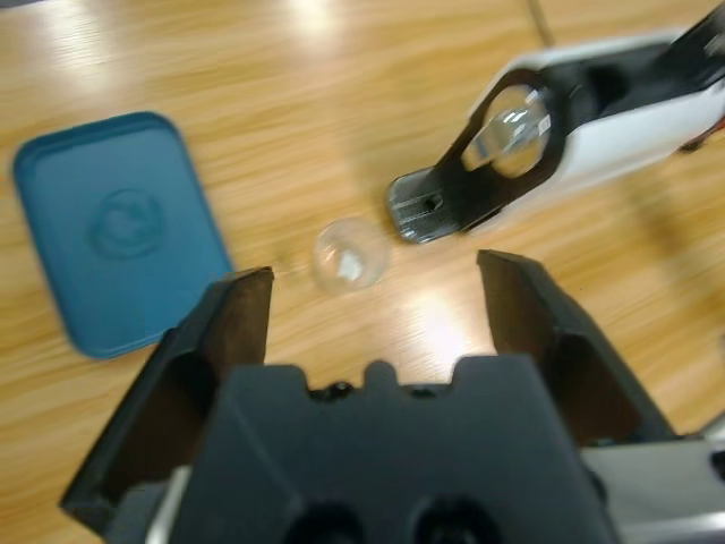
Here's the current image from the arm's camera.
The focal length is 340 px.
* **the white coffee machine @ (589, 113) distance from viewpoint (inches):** 9
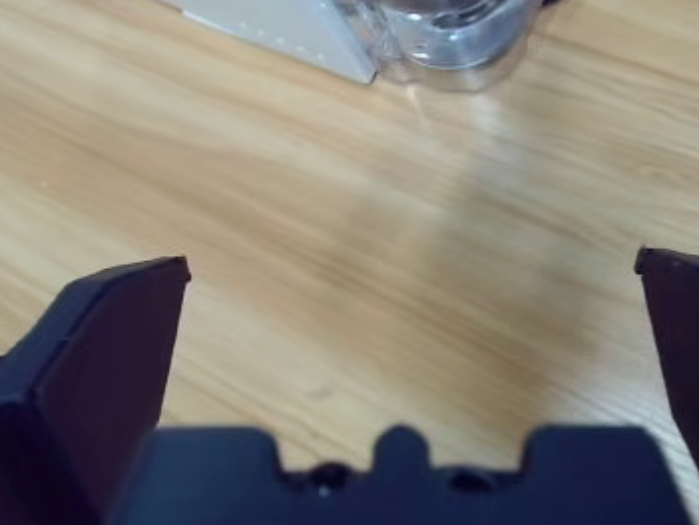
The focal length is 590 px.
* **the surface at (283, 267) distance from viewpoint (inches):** 12
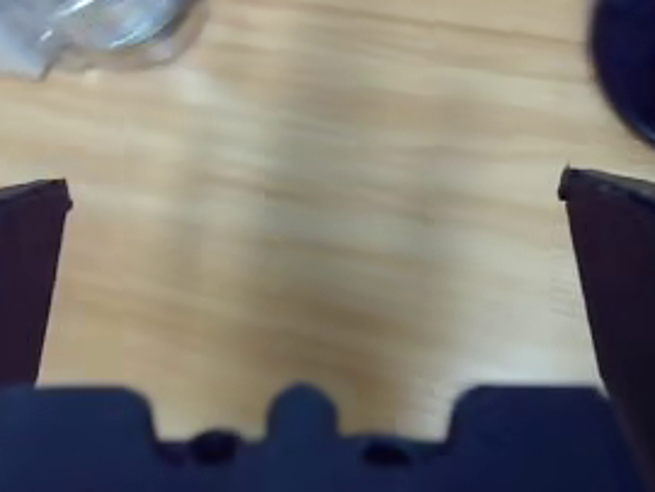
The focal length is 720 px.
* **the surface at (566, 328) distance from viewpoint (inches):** 11
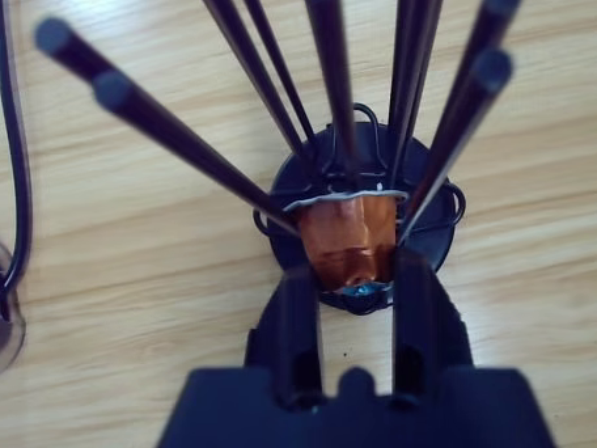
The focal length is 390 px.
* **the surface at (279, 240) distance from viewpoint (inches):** 9
